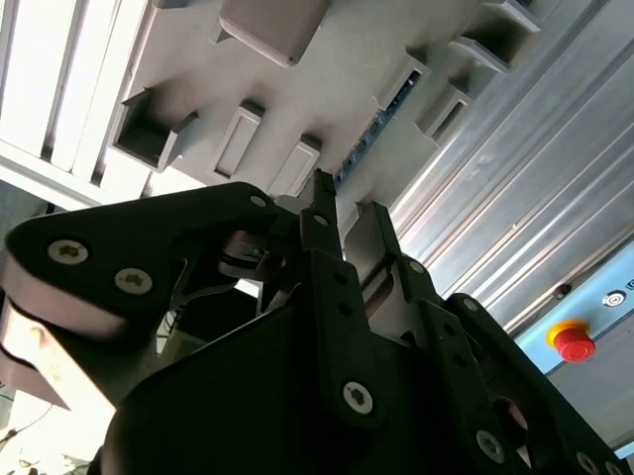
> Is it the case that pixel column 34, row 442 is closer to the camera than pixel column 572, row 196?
No
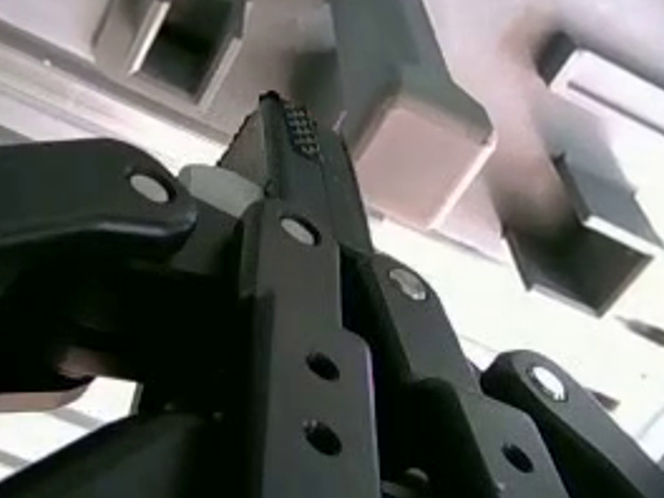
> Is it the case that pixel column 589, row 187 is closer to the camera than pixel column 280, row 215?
No
